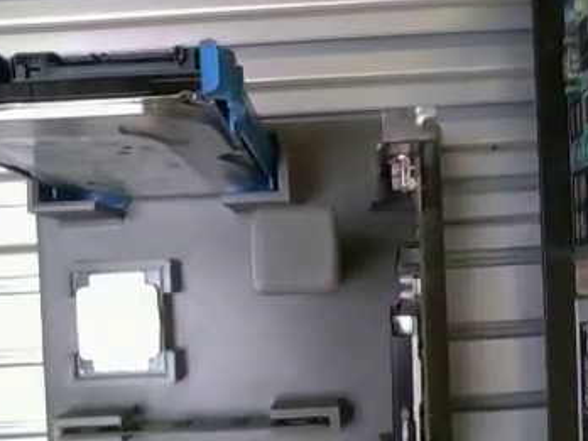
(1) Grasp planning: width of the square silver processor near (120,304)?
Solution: 4.6 centimetres
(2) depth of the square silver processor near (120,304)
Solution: 34.0 centimetres
